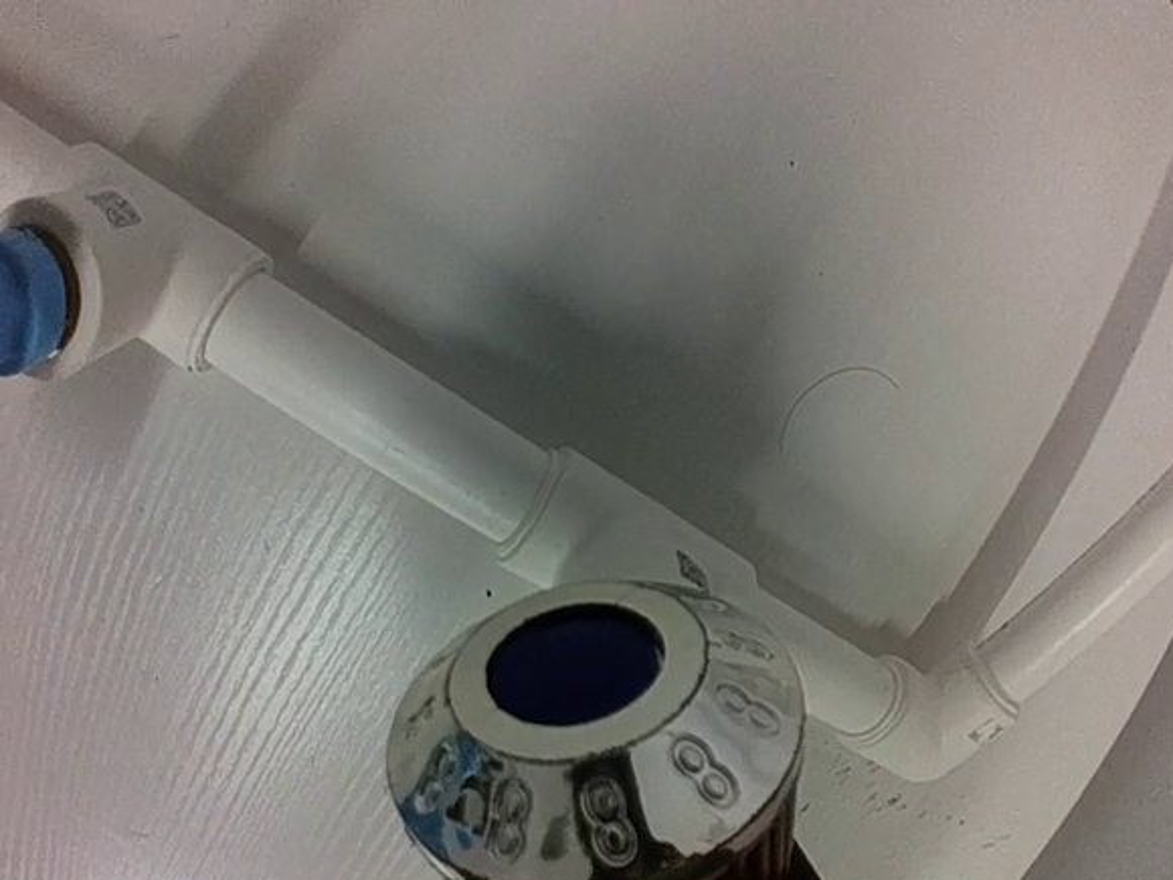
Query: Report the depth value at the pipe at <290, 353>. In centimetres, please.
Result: 14.2
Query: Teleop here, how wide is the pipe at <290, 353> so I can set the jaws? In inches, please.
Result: 0.9
